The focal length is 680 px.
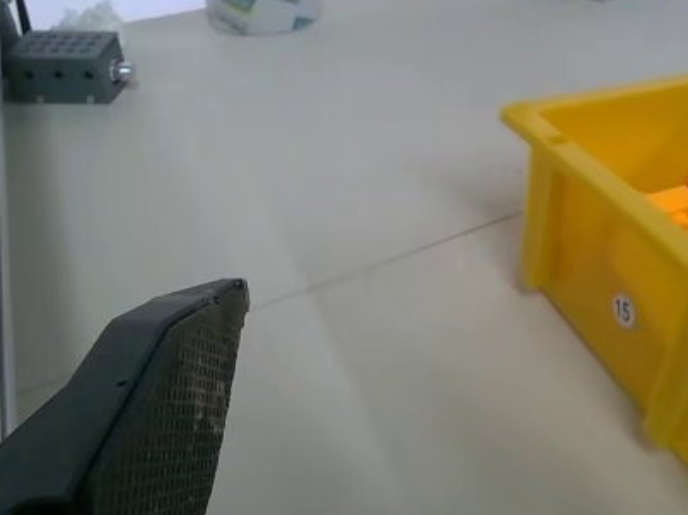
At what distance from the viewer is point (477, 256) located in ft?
1.008

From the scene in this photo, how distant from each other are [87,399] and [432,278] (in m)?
0.237

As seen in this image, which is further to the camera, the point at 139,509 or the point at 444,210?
the point at 444,210

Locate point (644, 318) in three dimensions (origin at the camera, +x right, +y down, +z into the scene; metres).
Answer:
(0.098, 0.020, 0.212)

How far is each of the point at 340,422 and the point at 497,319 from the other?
8.0cm

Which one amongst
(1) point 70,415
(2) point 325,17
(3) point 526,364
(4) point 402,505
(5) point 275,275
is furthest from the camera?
(2) point 325,17

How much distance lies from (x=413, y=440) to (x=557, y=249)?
0.309 ft

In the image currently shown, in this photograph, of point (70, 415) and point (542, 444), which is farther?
point (542, 444)

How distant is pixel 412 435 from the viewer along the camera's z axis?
23.0 centimetres

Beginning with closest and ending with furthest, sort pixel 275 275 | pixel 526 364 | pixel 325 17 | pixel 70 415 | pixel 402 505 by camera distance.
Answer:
pixel 70 415 → pixel 402 505 → pixel 526 364 → pixel 275 275 → pixel 325 17

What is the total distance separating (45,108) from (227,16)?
0.166 meters

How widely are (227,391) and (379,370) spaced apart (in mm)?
161

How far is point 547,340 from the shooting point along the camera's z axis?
26.2 centimetres

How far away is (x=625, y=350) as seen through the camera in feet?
0.751

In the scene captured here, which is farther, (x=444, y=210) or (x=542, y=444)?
(x=444, y=210)

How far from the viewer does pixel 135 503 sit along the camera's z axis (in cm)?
6.8

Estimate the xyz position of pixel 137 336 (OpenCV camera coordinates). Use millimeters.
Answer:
(-23, 9, 79)

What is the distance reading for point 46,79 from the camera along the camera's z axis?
1.518 feet

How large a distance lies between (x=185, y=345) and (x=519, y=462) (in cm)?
16.5

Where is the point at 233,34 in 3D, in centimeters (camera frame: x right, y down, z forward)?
(-8.9, -18.1, 55.5)

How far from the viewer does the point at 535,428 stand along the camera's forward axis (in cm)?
22.8

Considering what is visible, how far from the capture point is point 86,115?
450 mm

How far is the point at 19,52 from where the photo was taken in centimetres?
46.2
